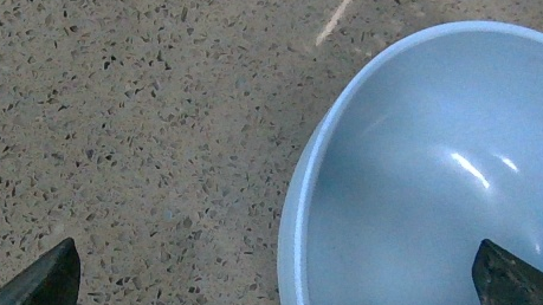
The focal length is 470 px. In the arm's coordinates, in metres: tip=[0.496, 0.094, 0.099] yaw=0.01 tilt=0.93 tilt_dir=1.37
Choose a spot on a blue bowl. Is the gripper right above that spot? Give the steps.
Blue bowl: pixel (466, 137)
Going straight down, the gripper lands at: (269, 256)
Offset right in the picture ≈ 0.086 m
Offset up in the picture ≈ 0.051 m
Picture right, in the arm's axes = (cos(yaw), sin(yaw)) = (cos(0.01), sin(0.01)) = (1.000, 0.010)
Picture up, in the arm's axes = (-sin(yaw), cos(yaw)) = (-0.010, 1.000)
Move = offset right × picture right + offset up × picture up = 0.086 × (1.000, 0.010) + 0.051 × (-0.010, 1.000) = (0.085, 0.052) m
Goal = tip + move = (0.496, 0.094) + (0.085, 0.052) = (0.581, 0.146) m
Distance to move = √(0.085² + 0.052²) = 0.100 m
Lined up (within 0.02 m)? 0.100 ≥ 0.02, so no
